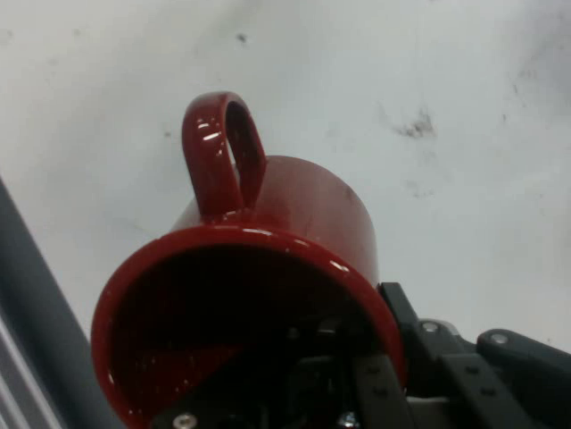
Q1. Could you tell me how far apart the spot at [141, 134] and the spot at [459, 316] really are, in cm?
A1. ~23.2 centimeters

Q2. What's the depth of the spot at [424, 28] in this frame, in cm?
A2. ~30.9 centimeters

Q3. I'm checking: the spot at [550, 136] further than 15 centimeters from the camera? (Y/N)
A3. Y

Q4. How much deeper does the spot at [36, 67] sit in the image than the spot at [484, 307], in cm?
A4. ~6.9 centimeters

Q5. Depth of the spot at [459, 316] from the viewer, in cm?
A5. ~31.6 centimeters

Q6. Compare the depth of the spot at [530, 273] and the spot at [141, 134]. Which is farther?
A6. the spot at [141, 134]

